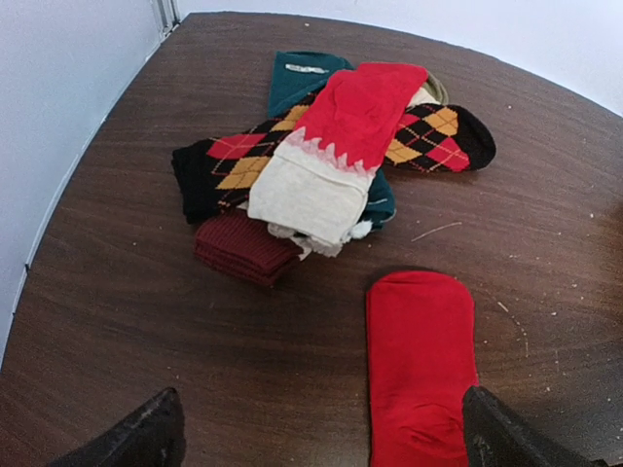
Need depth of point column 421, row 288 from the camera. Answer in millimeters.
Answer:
234mm.
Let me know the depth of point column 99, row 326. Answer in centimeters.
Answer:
21.1cm.
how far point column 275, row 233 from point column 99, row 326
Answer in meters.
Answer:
0.160m.
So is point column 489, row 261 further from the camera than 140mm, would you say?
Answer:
Yes.
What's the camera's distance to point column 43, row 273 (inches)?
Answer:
8.7in.
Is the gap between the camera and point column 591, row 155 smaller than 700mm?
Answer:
Yes.
